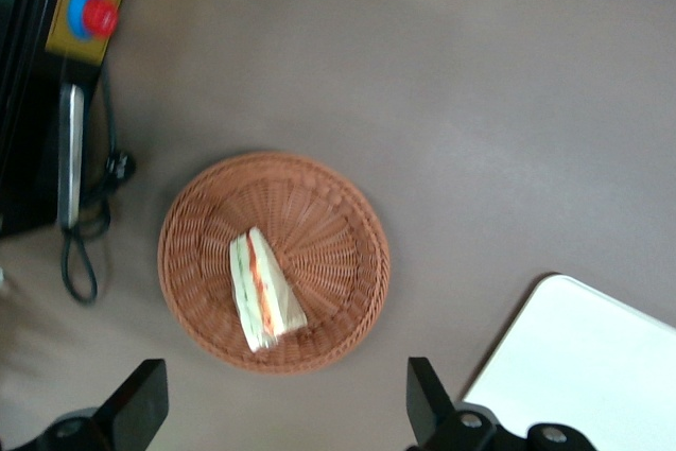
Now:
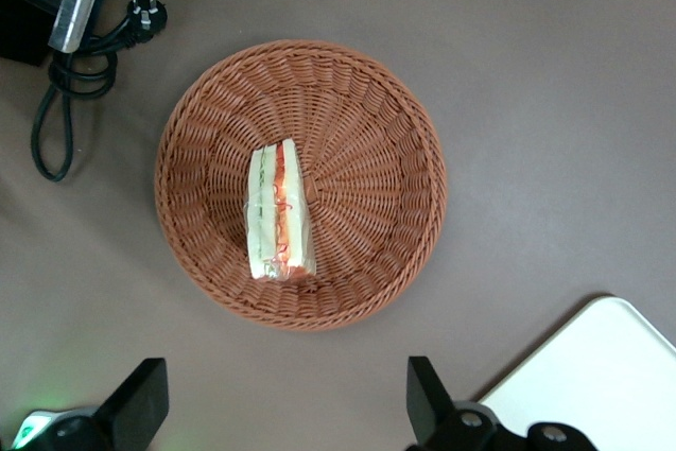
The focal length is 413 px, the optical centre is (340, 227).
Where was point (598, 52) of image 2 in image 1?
[479, 87]
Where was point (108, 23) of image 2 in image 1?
[94, 178]
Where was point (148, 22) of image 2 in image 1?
[122, 172]
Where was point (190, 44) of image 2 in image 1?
[159, 174]
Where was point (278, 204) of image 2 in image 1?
[257, 286]
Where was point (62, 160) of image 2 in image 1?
[90, 288]
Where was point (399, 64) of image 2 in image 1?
[323, 142]
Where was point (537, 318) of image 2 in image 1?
[499, 308]
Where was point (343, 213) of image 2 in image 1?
[313, 271]
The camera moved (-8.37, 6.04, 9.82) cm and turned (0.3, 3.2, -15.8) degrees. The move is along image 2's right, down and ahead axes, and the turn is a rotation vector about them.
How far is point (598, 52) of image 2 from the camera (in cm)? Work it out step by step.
Match in image 1: (479, 87)
Lens distortion: small
Corrected for the turn = (479, 87) rotated by (-0.3, -3.2, 15.8) degrees = (485, 131)
Parallax in x = 485 − 598 = -113 px
Pixels from centre = 485 − 340 = 145 px
Depth = (focal length × move right − pixels from centre × move ahead) ÷ parallax = (413 × (-8.37) − 145 × 9.82) ÷ (-113) = (-3456.81 − 1423.9) ÷ (-113) = -4880.71 ÷ (-113) = 43.2 cm
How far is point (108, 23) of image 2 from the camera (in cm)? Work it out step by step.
Match in image 1: (94, 178)
Lens distortion: small
Corrected for the turn = (94, 178) rotated by (-0.3, -3.2, 15.8) degrees = (86, 108)
Parallax in y = 108 − 23 = 85 px
Pixels from centre = 108 − 227 = -119 px
Depth = (focal length × move down − pixels from centre × move ahead) ÷ parallax = (413 × 6.04 − (-119) × 9.82) ÷ 85 = (2494.52 − (-1168.58)) ÷ 85 = 3663.1 ÷ 85 = 43.1 cm
